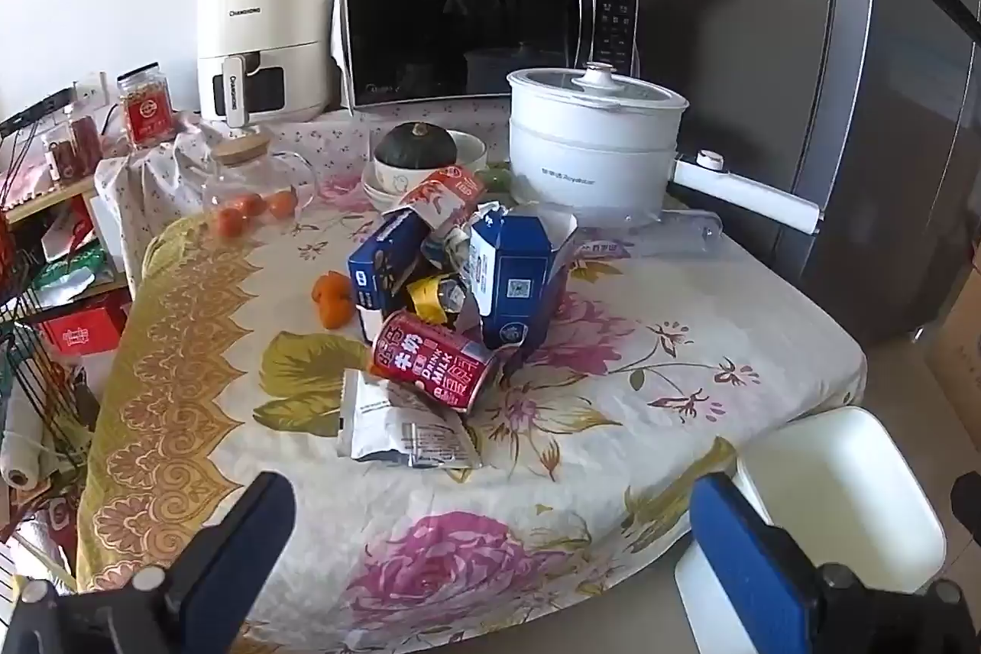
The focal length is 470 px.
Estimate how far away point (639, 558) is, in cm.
40.0
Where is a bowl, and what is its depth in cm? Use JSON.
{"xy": [396, 176], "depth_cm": 53.9}
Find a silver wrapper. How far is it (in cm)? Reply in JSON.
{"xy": [401, 429], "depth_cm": 30.9}
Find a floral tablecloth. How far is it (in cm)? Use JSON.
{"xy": [435, 552], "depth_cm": 27.6}
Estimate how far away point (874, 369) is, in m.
0.808
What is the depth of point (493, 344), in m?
0.366
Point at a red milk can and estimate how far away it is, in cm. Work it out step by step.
Position in the image: (433, 364)
Opposite edges: (377, 335), (484, 384)
Size in pixels = √((484 − 377)² + (384 − 335)²) = 118 px
Actual size ≈ 8.7 cm
Distance from the camera = focal length × actual size ÷ size in pixels = 470 × 8.7 ÷ 118 = 34.7 cm
